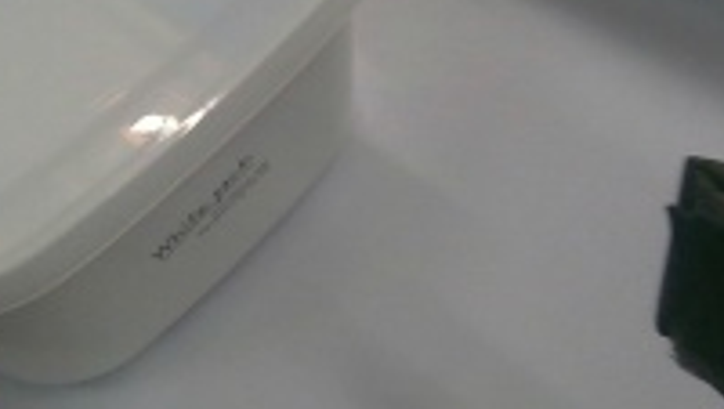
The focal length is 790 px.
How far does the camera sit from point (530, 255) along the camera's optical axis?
180 millimetres

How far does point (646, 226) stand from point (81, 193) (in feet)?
0.407

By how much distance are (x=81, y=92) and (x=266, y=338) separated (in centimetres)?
7.3

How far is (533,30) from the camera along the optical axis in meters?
0.209

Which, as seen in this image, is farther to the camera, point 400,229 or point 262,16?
point 400,229

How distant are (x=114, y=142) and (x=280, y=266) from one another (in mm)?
70

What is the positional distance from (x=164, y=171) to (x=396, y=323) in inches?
2.90

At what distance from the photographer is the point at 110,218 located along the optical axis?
0.380 feet

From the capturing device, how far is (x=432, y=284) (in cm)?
17.8

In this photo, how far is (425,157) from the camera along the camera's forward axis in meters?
0.193

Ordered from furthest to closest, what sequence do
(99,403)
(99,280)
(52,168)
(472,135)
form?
1. (472,135)
2. (99,403)
3. (99,280)
4. (52,168)

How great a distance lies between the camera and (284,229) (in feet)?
0.605

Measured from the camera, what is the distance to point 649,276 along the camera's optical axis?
0.177m

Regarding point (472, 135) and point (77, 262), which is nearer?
point (77, 262)

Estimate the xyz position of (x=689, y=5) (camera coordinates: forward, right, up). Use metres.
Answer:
(0.210, 0.082, 0.051)

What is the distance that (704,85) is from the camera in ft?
0.652

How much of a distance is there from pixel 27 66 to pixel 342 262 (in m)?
0.084

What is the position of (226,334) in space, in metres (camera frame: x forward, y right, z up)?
(0.174, -0.030, -0.029)

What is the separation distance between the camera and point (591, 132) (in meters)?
0.194

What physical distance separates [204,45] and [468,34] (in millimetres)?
101

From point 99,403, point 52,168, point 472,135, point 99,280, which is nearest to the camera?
point 52,168

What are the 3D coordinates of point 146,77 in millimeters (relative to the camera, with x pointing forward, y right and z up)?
(123, -35, 20)

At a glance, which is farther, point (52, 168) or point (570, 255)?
point (570, 255)
